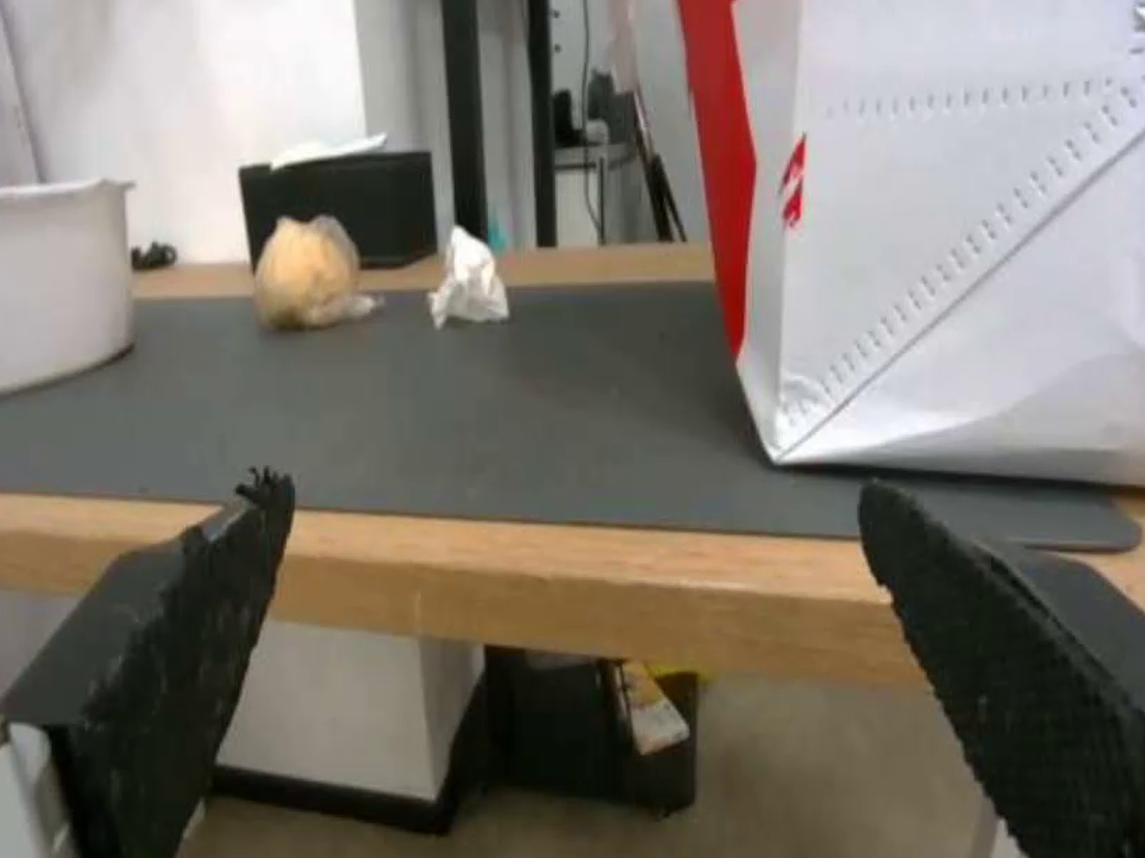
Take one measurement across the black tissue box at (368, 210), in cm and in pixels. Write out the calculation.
Real size ≈ 22.7 cm
Opposite edges: (246, 222), (434, 205)
Size in pixels = √((434 − 246)² + (222 − 205)²) = 189 px
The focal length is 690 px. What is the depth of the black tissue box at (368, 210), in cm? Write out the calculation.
Distance = focal length × real size / size in pixels = 690 × 22.7 / 189 = 82.9 cm
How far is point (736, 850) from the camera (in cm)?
111.5
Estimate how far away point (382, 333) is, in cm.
50.5
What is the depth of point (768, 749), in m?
1.294
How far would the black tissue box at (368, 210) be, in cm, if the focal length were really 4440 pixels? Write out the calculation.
Distance = focal length × real size / size in pixels = 4440 × 22.7 / 189 = 533.3 cm
